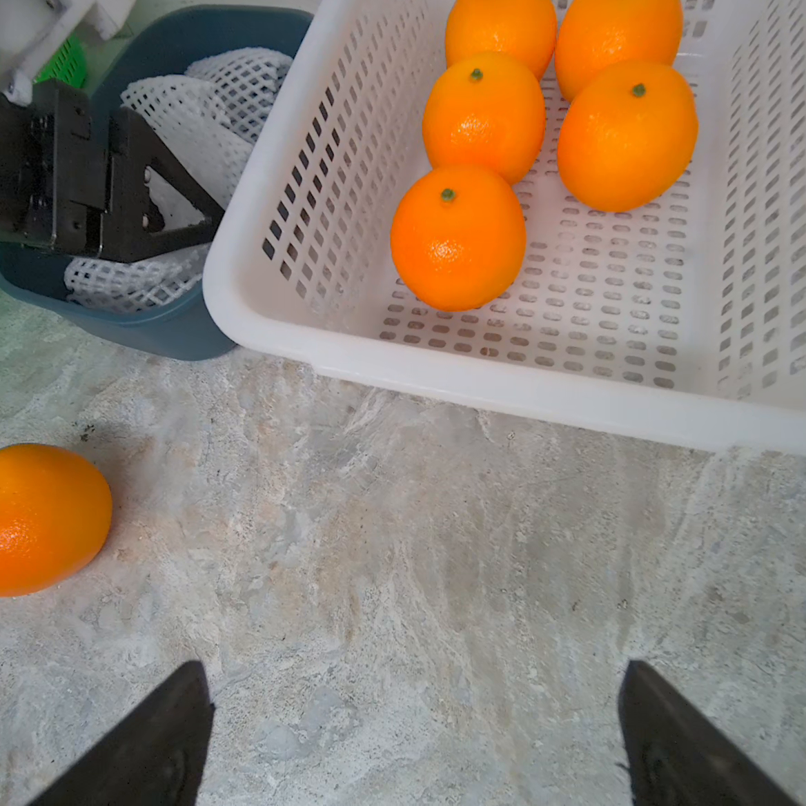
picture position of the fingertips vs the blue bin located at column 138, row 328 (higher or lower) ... Lower.
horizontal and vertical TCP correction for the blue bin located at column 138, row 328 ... Left 151 millimeters, then up 13 millimeters.
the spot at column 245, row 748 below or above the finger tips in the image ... Below.
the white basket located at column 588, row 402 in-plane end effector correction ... Right 60 millimeters, then up 22 millimeters.
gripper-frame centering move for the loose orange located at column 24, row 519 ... Left 194 millimeters, then down 60 millimeters.
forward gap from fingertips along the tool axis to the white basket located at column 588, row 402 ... 80 millimeters.
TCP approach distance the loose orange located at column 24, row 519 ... 124 millimeters.
